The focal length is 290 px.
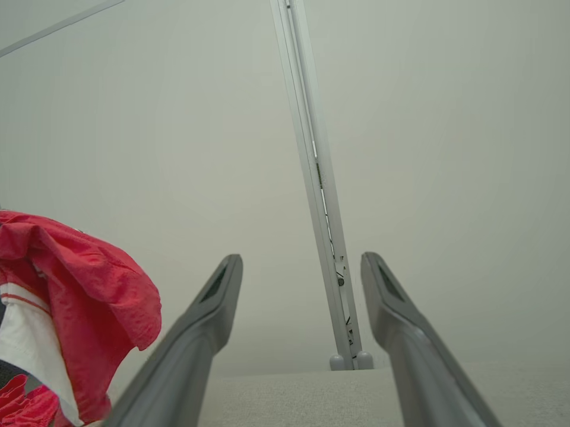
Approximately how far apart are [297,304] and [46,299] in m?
0.549

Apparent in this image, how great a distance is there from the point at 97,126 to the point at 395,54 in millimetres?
777

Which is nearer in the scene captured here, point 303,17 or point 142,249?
point 303,17

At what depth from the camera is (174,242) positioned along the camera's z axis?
80.5 centimetres

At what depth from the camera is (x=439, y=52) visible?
24.76 inches

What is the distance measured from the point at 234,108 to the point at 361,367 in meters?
0.728

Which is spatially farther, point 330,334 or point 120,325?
point 330,334

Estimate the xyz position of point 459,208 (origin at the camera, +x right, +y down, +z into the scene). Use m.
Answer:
(0.391, -0.012, 0.638)

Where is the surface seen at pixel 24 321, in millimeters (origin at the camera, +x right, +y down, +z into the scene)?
(-232, 96, 257)

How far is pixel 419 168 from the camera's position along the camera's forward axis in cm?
65.4

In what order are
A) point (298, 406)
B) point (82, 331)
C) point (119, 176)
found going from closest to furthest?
point (82, 331)
point (298, 406)
point (119, 176)

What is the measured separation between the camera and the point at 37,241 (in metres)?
0.282

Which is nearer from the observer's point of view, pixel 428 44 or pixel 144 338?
pixel 144 338

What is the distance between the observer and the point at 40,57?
85.6 centimetres

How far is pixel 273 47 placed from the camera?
71.4cm

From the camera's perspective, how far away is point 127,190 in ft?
2.704

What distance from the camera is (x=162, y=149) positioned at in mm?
793

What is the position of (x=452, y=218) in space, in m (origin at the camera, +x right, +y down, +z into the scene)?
(0.379, 0.011, 0.643)

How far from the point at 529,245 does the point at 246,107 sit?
722 mm

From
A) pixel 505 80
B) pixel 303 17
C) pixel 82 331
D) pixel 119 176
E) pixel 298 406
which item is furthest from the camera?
pixel 119 176

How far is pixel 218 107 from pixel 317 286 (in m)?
0.512

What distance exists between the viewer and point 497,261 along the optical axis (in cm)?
62.3

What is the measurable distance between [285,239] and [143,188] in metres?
0.412
